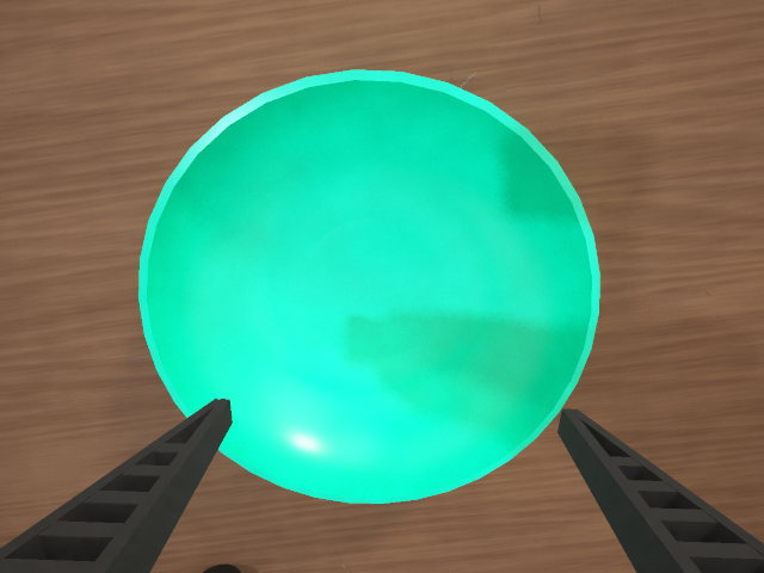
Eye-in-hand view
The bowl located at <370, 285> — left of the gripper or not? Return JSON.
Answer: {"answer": true}
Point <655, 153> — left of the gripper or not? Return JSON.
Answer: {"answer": false}
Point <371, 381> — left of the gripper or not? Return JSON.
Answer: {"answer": true}
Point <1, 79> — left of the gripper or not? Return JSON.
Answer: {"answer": true}
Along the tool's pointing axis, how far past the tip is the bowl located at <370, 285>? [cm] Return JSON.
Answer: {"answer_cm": 9.0}
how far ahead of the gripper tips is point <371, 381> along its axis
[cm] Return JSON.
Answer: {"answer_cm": 8.8}
